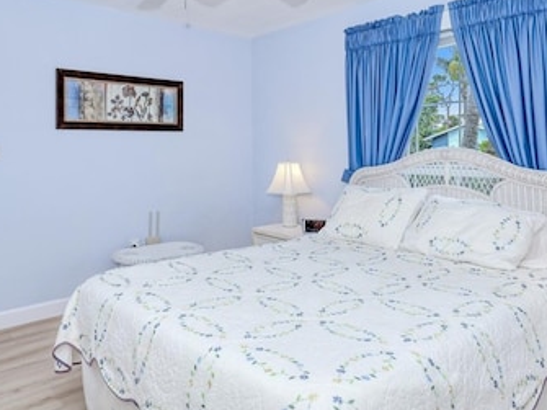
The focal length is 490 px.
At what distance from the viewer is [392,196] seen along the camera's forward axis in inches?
120

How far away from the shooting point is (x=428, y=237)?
107 inches

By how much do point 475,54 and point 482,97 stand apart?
0.88 ft

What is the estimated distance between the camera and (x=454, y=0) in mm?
3088

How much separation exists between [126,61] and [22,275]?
1.78 meters

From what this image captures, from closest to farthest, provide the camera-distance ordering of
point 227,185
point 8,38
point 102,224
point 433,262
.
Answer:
point 433,262
point 8,38
point 102,224
point 227,185

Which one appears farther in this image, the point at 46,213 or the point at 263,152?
the point at 263,152

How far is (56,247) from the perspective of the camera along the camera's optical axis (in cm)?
363

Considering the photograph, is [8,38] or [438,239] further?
[8,38]

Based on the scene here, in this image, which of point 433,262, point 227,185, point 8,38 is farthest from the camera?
point 227,185

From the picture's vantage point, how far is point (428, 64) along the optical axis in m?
3.28

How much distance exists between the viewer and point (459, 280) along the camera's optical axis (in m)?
2.25

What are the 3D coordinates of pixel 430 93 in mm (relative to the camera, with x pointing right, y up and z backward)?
(1107, 795, -3440)

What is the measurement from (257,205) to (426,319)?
10.3 ft

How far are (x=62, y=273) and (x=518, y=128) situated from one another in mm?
3238

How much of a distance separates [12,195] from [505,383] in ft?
10.3

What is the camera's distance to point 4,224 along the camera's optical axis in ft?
11.1

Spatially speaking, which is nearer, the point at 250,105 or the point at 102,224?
the point at 102,224

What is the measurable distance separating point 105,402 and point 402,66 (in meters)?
2.71

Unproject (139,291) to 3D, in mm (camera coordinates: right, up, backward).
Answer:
(-562, -353, -2092)

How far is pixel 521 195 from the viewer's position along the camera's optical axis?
2820mm

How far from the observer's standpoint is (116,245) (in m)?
3.95

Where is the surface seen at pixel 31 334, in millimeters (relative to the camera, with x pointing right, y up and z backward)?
(-1619, -848, -3360)
